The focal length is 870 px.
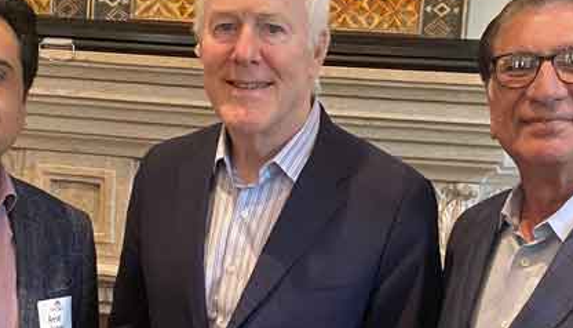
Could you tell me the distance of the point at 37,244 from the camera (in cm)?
172

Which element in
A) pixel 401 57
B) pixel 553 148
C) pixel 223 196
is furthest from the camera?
pixel 401 57

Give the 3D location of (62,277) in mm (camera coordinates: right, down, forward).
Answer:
(-456, 232, 1754)

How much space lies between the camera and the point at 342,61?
8.28 feet

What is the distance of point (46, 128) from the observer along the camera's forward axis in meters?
2.68

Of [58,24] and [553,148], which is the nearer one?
[553,148]

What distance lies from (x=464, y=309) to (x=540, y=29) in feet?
1.69

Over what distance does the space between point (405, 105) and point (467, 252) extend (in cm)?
87

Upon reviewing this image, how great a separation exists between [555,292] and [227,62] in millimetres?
712

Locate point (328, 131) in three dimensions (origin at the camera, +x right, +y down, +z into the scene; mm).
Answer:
(84, -64, 1734)

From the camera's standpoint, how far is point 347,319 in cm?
162

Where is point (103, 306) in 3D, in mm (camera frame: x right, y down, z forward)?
(-586, 457, 2761)

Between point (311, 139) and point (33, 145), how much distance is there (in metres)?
1.32

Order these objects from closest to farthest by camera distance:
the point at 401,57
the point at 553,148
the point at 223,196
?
the point at 553,148, the point at 223,196, the point at 401,57

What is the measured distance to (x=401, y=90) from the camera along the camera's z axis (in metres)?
2.47

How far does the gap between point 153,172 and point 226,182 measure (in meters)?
0.18

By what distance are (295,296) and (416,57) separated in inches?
42.5

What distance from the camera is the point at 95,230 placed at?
108 inches

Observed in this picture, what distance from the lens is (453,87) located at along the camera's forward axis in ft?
7.95

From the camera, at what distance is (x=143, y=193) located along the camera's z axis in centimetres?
183

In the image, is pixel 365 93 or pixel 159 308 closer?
pixel 159 308

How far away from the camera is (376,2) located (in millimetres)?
2623

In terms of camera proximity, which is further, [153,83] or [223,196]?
[153,83]
